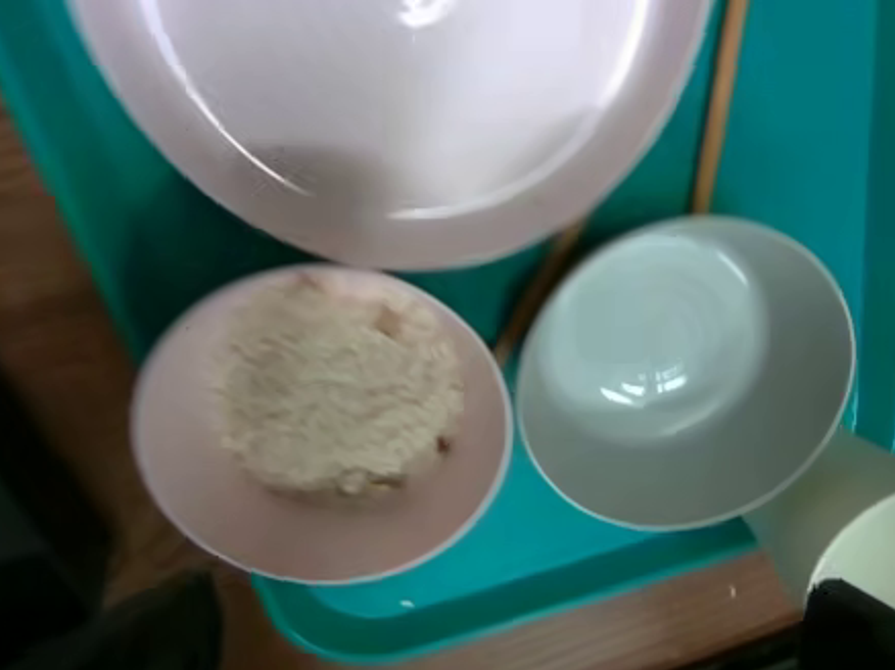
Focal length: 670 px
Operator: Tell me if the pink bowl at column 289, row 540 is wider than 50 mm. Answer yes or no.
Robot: yes
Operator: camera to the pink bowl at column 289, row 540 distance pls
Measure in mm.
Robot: roughly 251 mm
